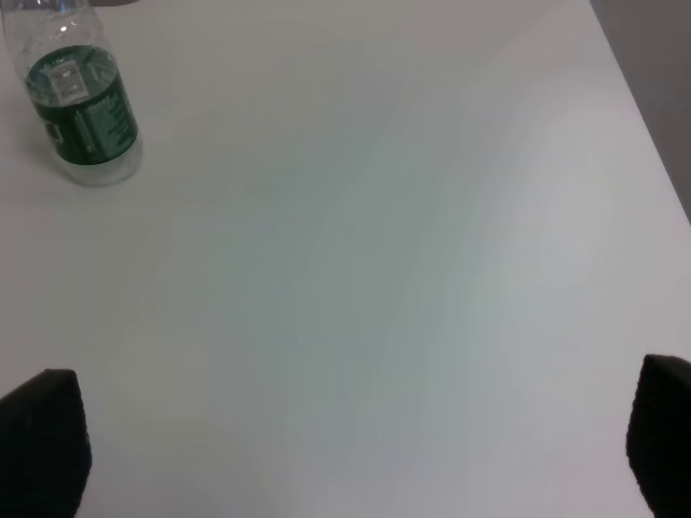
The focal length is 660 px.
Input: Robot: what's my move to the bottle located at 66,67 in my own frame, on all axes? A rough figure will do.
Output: Go 15 cm left, 3 cm up and 28 cm forward.
